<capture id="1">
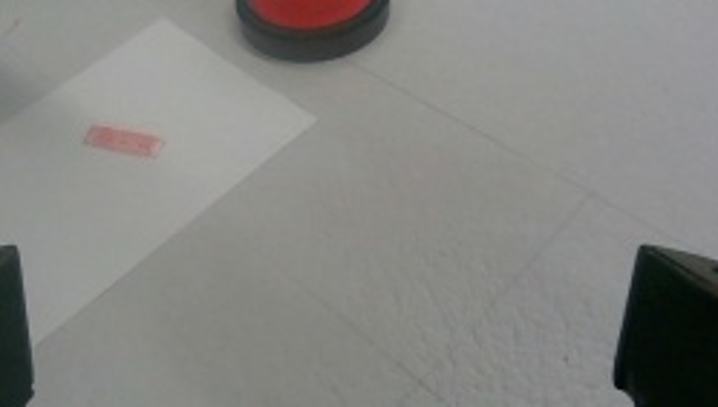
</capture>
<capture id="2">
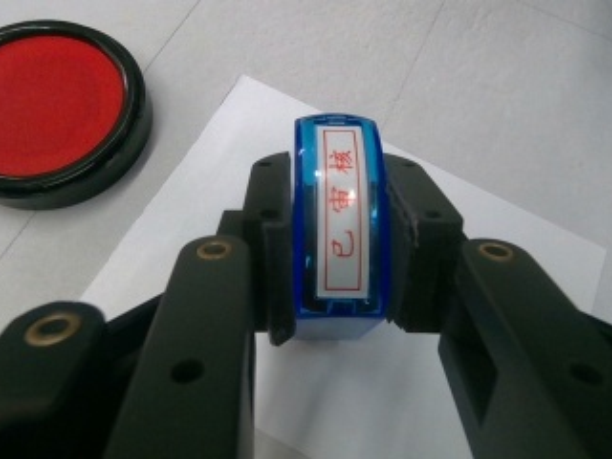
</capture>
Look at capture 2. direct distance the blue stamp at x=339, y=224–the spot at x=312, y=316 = 2.2 centimeters.
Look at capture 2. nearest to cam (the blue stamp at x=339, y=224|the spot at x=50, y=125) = The blue stamp at x=339, y=224.
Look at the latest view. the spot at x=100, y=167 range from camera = 13.1 centimeters.
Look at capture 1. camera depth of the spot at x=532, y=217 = 22.2 centimeters.
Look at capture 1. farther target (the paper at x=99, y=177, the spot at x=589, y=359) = The paper at x=99, y=177.
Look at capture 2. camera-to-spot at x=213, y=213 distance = 14.0 centimeters.
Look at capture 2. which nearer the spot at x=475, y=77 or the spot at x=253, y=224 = The spot at x=253, y=224.
